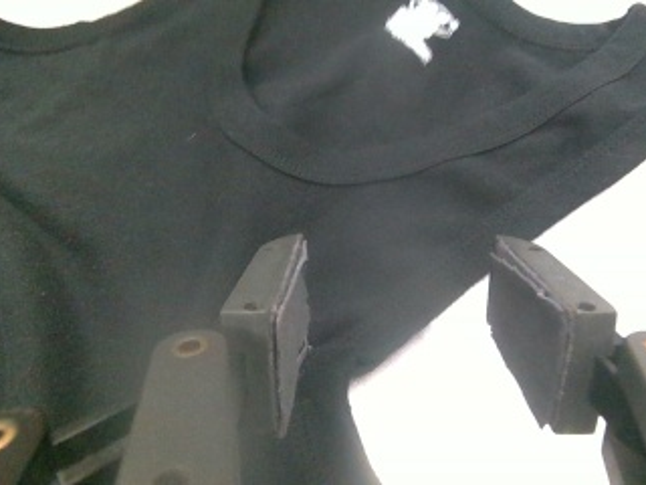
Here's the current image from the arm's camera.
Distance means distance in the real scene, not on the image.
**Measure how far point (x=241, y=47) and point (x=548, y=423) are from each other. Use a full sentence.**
The direct distance between point (x=241, y=47) and point (x=548, y=423) works out to 20.9 centimeters.

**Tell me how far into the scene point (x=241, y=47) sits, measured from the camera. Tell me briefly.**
Looking through the camera, point (x=241, y=47) is about 21.9 centimeters away.

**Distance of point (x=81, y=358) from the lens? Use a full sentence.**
From the viewpoint of this photo, point (x=81, y=358) is 15.3 centimeters away.

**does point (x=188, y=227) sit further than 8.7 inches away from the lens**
no

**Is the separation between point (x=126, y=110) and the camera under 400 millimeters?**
yes

